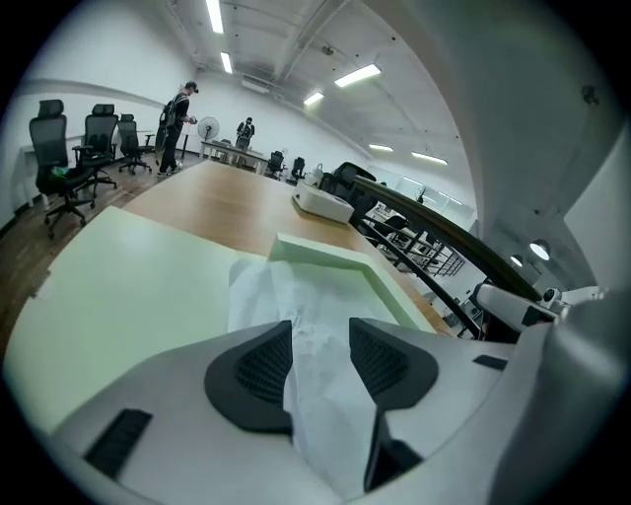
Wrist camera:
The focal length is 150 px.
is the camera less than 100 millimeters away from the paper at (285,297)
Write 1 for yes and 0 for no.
0
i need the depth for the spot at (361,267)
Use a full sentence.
The z-distance from the camera to the spot at (361,267) is 286 millimeters.
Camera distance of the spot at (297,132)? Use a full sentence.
The distance from the camera to the spot at (297,132) comes out to 4175 millimeters.
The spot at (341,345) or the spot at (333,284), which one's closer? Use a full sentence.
In this photo, of the spot at (333,284) and the spot at (341,345), the one closer to the camera is the spot at (341,345).
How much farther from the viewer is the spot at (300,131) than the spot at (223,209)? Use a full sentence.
Along the depth axis, the spot at (300,131) lies beyond the spot at (223,209) by 3851 millimeters.
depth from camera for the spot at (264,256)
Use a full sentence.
The spot at (264,256) lies at roughly 255 millimeters from the camera.
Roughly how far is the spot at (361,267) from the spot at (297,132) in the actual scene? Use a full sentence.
Between the spot at (361,267) and the spot at (297,132), the distance is 5597 millimeters.
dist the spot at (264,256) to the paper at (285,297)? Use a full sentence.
The spot at (264,256) and the paper at (285,297) are 92 millimeters apart.
